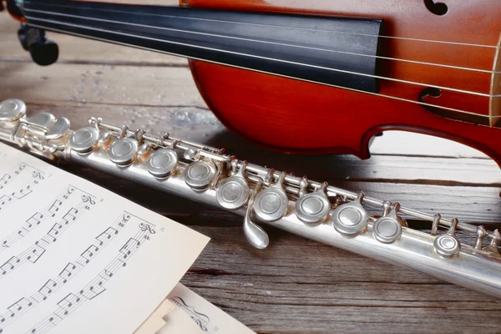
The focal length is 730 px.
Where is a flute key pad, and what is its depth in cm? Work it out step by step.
Pixel: (350, 219)
Opposite edges: (339, 232), (361, 196)
Size in the image = √((361 − 339)² + (232 − 196)²) = 42 px
Actual size ≈ 2.2 cm
Depth = focal length × actual size / size in the image = 730 × 2.2 / 42 = 38.2 cm
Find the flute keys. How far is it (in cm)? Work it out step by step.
Pixel: (271, 202)
Opposite edges: (262, 220), (285, 174)
Size in the image = √((285 − 262)² + (220 − 174)²) = 51 px
Actual size ≈ 2.8 cm
Depth = focal length × actual size / size in the image = 730 × 2.8 / 51 = 40.1 cm
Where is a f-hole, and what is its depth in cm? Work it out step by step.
Pixel: (446, 112)
Opposite edges: (419, 94), (487, 124)
Size in the image = √((487 − 419)² + (124 − 94)²) = 74 px
Actual size ≈ 4.1 cm
Depth = focal length × actual size / size in the image = 730 × 4.1 / 74 = 40.4 cm
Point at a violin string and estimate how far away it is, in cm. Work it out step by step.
Pixel: (270, 43)
Opposite edges: (27, 9), (498, 73)
Size in the image = √((498 − 27)² + (73 − 9)²) = 475 px
Actual size ≈ 26.8 cm
Depth = focal length × actual size / size in the image = 730 × 26.8 / 475 = 41.2 cm
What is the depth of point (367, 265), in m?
0.394
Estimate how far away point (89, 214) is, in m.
0.400
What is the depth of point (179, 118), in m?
0.508
